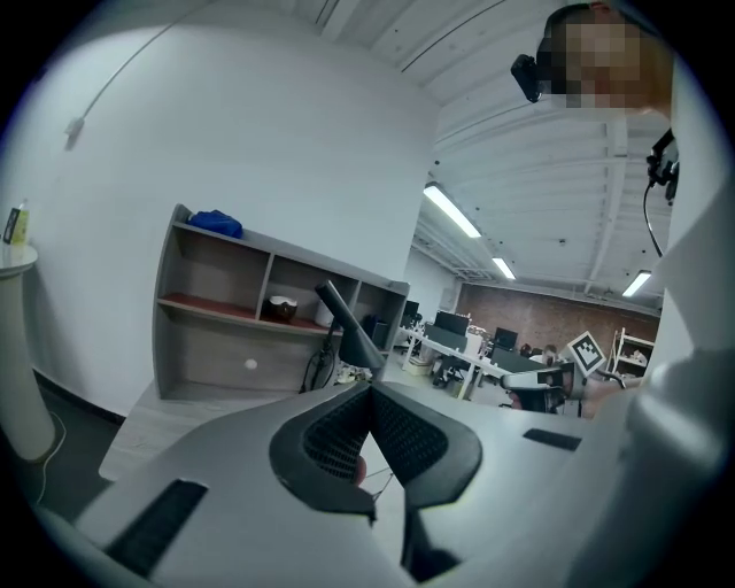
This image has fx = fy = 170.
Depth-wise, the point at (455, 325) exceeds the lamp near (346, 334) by 7 ft.
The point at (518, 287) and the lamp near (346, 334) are 16 ft apart.
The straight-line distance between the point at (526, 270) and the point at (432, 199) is 10 ft.
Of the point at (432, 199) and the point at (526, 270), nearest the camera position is the point at (432, 199).
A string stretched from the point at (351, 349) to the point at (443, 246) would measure 11 ft.
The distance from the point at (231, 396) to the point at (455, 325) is 9 ft.
